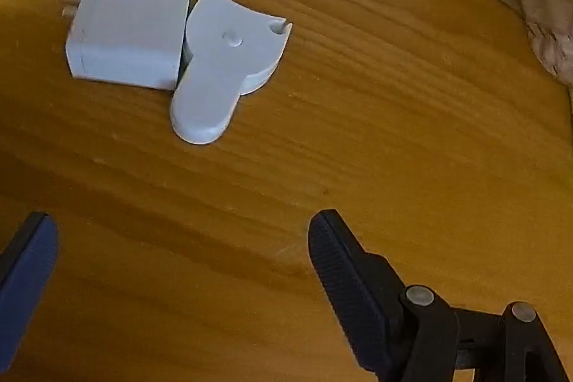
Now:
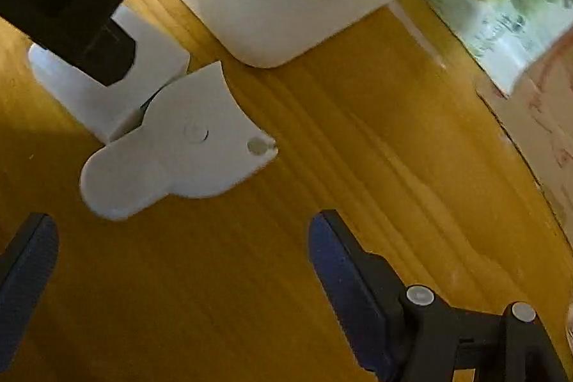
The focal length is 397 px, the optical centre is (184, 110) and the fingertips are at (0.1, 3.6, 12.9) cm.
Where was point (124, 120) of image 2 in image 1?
[180, 59]
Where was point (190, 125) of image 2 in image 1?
[226, 36]
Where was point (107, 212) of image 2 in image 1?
[206, 134]
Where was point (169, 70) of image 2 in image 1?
[183, 6]
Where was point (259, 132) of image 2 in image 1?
[271, 18]
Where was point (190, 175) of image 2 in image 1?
[247, 73]
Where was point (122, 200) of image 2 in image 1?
[215, 118]
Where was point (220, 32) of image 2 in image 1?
out of view
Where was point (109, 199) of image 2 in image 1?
[206, 123]
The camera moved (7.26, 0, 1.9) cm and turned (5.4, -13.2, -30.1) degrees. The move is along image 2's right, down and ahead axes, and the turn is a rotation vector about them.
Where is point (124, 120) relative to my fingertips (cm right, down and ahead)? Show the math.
Same point in image 1: (180, 59)
Lens distortion: small
Corrected for the turn = (180, 59) rotated by (-5.4, 13.2, 30.1) degrees = (286, 123)
Parallax in x = 286 - 124 = 162 px
Pixels from centre = 286 - 184 = 102 px
Depth = (focal length × move right - pixels from centre × move ahead) / parallax = (397 × 7.26 - 102 × 1.9) / 162 = (2882.22 - 193.8) / 162 = 2688.42 / 162 = 16.6 cm
Right of the camera = (x - centre x) × depth / focal length = (124 - 184) × 16.6 / 397 = -2.5 cm
Down from the camera = (y - centre y) × depth / focal length = (120 - 110) × 16.6 / 397 = 0.4 cm
Offset = (right, down, depth) - fingertips = (-2.5, 0.4, 16.6) - (0.1, 3.6, 12.9) = (-2.6, -3.2, 3.7) cm
Would the fingertips close on that exact spot? no
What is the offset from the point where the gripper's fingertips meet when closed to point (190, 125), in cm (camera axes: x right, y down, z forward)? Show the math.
Same point in image 1: (226, 36)
Lens distortion: small
Corrected for the turn = (226, 36) rotated by (-5.4, 13.2, 30.1) degrees = (342, 126)
Parallax in x = 342 - 190 = 152 px
Pixels from centre = 342 - 184 = 158 px
Depth = (focal length × move right - pixels from centre × move ahead) / parallax = (397 × 7.26 - 158 × 1.9) / 152 = (2882.22 - 300.2) / 152 = 2582.02 / 152 = 17.0 cm
Right of the camera = (x - centre x) × depth / focal length = (190 - 184) × 17.0 / 397 = 0.3 cm
Down from the camera = (y - centre y) × depth / focal length = (125 - 110) × 17.0 / 397 = 0.6 cm
Offset = (right, down, depth) - fingertips = (0.3, 0.6, 17.0) - (0.1, 3.6, 12.9) = (0.2, -3.0, 4.1) cm
Would the fingertips close on that exact spot? no
